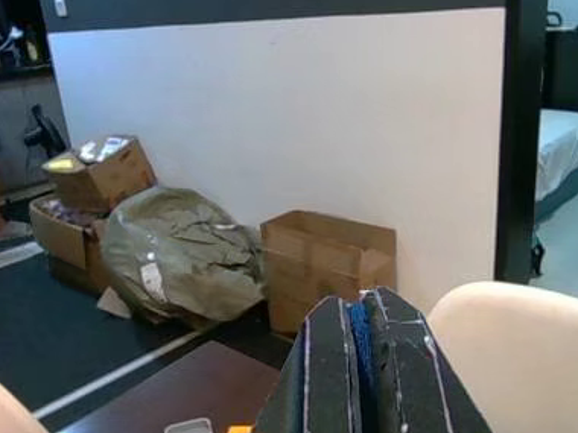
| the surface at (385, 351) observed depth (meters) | 0.086 |
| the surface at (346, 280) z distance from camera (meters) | 1.795 |
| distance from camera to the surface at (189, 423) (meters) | 0.656 |
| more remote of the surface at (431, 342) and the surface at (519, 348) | surface at (519, 348) |
